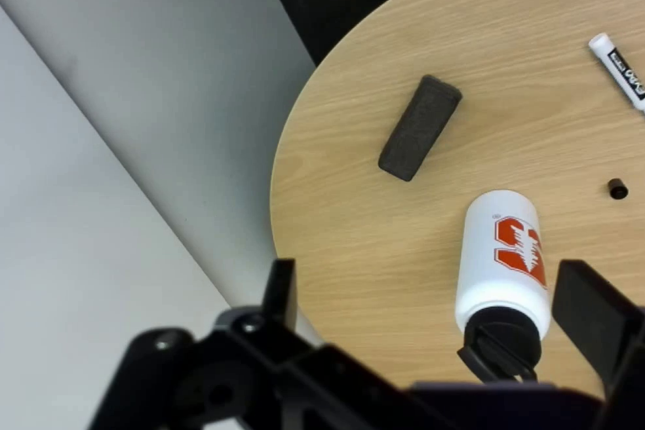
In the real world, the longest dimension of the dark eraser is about 127 millimetres.
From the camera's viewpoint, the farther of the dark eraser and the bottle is the dark eraser.
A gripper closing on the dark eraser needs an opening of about 51 millimetres.
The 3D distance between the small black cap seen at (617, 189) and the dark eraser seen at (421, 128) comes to 235 millimetres.
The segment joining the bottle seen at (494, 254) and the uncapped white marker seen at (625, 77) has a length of 228 millimetres.
